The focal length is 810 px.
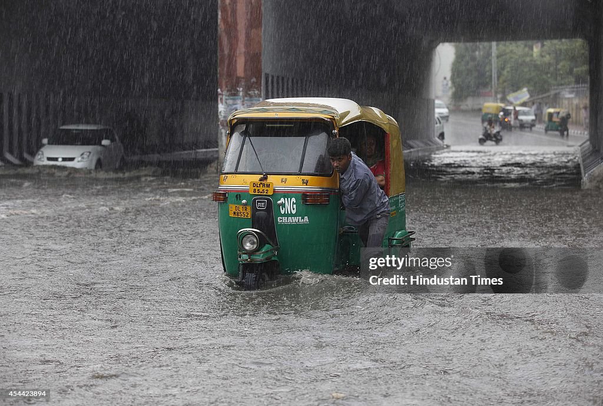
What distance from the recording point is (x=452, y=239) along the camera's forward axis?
37.6ft

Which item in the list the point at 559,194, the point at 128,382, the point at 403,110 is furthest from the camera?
the point at 403,110

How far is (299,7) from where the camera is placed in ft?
87.7

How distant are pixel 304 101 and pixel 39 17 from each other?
759 inches

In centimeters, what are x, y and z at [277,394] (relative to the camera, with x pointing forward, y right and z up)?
(499, -15, -118)

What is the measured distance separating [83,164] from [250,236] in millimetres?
15864

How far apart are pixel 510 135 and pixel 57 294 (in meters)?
51.3

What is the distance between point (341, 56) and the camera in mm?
33281

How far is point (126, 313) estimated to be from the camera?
7215mm

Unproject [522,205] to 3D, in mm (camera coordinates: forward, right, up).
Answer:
(15719, 4278, -46)

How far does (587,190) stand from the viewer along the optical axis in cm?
1836

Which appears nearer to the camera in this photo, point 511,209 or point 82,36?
point 511,209

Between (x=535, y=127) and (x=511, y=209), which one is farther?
(x=535, y=127)

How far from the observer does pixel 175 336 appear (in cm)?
641

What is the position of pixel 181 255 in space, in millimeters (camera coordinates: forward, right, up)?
(10250, -1512, -661)

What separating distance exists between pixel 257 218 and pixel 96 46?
23427 mm

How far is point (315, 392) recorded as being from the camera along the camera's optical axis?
5.01 m

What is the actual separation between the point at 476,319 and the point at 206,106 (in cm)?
3394

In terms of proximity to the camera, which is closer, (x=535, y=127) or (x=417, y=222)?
(x=417, y=222)

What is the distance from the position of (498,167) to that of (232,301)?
65.8 feet

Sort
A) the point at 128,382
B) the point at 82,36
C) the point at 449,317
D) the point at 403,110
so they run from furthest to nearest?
the point at 403,110, the point at 82,36, the point at 449,317, the point at 128,382

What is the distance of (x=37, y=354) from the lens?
19.3 feet

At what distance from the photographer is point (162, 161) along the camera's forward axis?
3011cm
